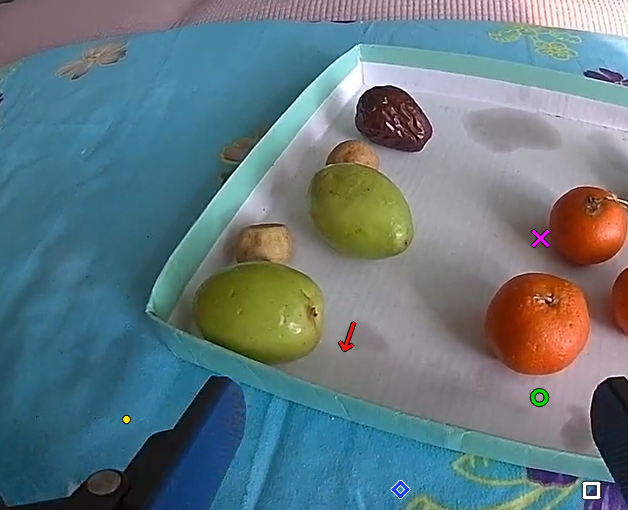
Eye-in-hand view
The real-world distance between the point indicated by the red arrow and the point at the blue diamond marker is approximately 6.1 centimeters.
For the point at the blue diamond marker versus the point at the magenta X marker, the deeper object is the point at the magenta X marker.
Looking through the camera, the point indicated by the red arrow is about 19.3 centimeters away.
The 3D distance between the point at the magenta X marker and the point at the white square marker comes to 12.1 centimeters.
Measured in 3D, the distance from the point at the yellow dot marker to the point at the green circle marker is 16.7 centimeters.
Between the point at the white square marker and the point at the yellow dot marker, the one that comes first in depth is the point at the white square marker.
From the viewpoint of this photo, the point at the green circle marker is 16.3 centimeters away.
